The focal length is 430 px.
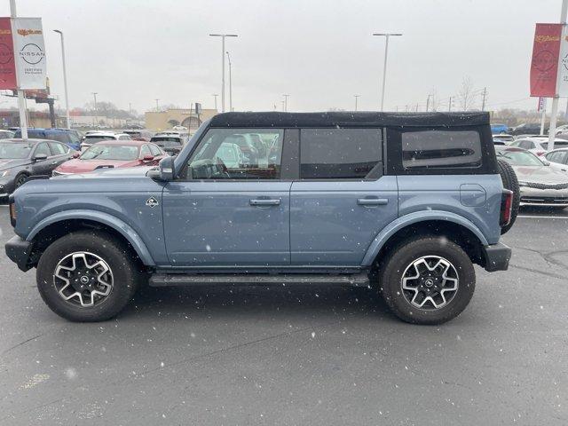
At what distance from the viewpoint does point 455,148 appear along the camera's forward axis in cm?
391

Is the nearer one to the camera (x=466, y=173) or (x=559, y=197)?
(x=466, y=173)

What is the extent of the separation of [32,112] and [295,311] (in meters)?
64.7

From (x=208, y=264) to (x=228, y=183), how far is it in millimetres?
768

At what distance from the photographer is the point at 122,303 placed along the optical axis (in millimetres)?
3914

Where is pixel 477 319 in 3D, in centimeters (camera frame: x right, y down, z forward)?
(181, 100, 407)

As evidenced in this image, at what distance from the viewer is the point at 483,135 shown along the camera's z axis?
388 cm

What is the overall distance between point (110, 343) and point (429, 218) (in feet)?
9.49

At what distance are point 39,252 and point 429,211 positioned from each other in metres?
3.64

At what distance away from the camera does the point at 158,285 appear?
12.7 ft

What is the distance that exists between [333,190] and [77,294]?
2473mm

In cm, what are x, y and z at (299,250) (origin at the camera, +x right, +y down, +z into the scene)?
(14, 34, 388)

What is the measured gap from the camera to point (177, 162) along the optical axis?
3895 mm

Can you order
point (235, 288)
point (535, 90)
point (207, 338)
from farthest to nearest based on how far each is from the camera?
point (535, 90) → point (235, 288) → point (207, 338)

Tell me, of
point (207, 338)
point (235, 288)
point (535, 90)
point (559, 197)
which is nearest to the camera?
point (207, 338)

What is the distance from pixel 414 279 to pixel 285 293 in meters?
1.46

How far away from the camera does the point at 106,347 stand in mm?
3492

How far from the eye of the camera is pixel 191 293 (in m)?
4.72

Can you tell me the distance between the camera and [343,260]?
3924 mm

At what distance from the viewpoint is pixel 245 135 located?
3984 millimetres

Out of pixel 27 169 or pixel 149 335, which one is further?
pixel 27 169

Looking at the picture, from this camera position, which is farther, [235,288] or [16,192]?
[235,288]

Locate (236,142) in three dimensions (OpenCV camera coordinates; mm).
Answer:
(-435, -647, 3973)
